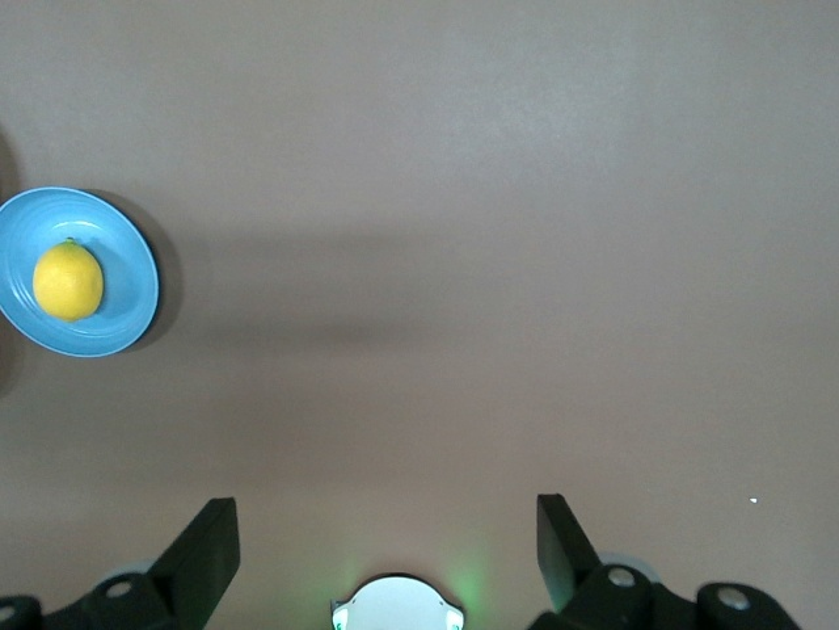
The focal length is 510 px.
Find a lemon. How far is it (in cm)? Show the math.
Position in the image: (68, 282)
Edge pixels: (46, 251), (89, 315)
Size in the image = sqrt((89 - 46)^2 + (315 - 251)^2) = 77 px
Physical size ≈ 7.9 cm
Depth = focal length * physical size / size in the image = 510 * 7.9 / 77 = 52.3 cm
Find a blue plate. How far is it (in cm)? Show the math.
Position in the image: (39, 217)
Edge pixels: (79, 190), (79, 356)
Size in the image = 356 - 190 = 166 px
Physical size ≈ 19.4 cm
Depth = focal length * physical size / size in the image = 510 * 19.4 / 166 = 59.6 cm
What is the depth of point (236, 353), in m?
0.620
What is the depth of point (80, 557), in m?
0.712
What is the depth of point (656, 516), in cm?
67.2
